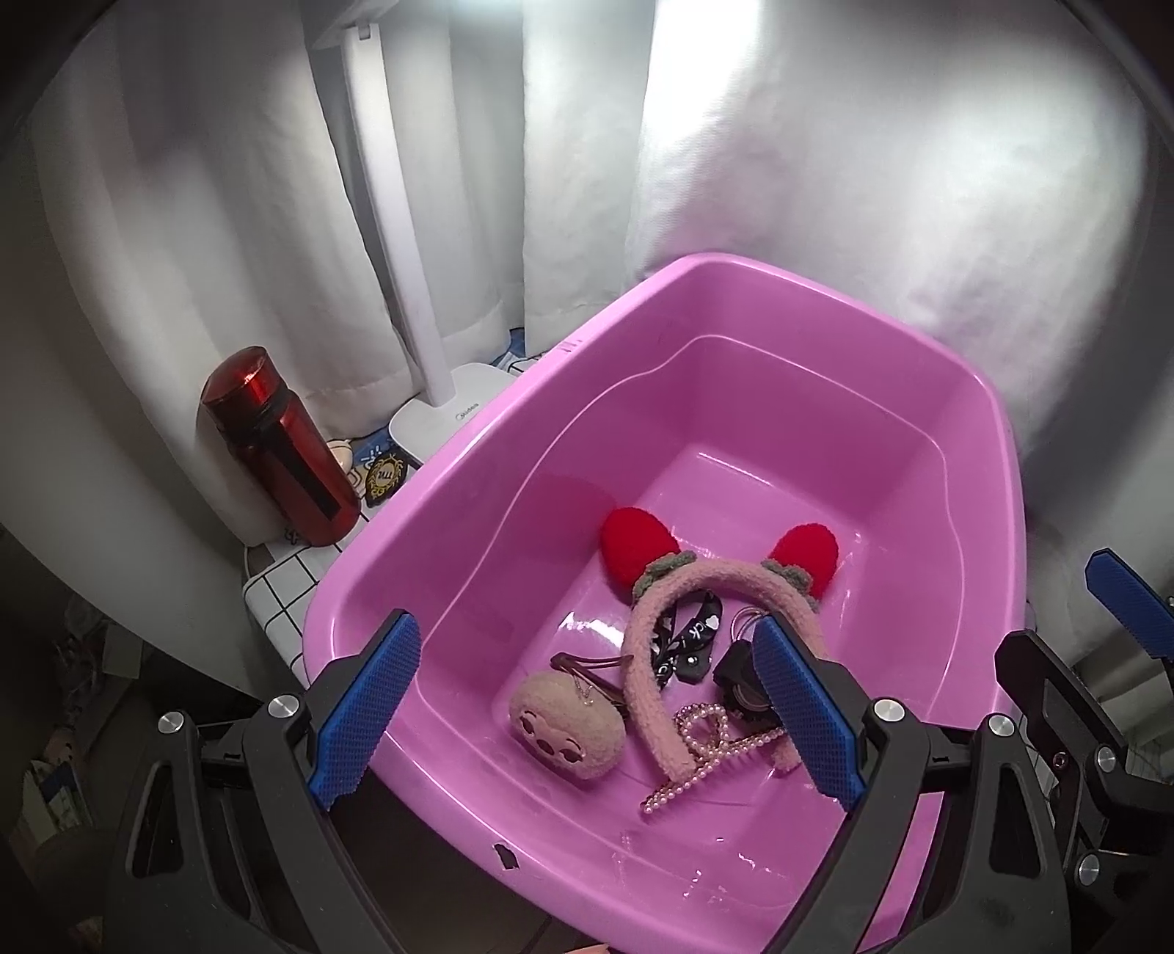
### If the red knitted ball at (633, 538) drifted to the right in the image, would it gain clearance from the red bottle at (266, 425)?
Yes

### In the camera image, which way should you move to go from the red bottle at (266, 425) toward the red knitted ball, left or right?
Right

